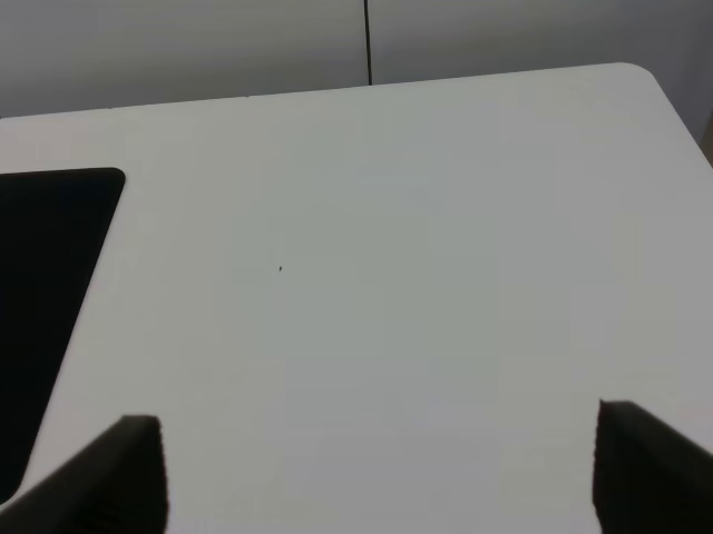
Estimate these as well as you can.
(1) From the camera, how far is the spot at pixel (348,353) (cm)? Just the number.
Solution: 45.4
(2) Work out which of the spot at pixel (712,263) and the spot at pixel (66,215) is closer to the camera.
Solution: spot at pixel (712,263)
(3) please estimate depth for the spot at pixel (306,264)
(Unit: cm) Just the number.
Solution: 51.1
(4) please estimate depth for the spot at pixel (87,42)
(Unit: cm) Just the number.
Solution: 70.0
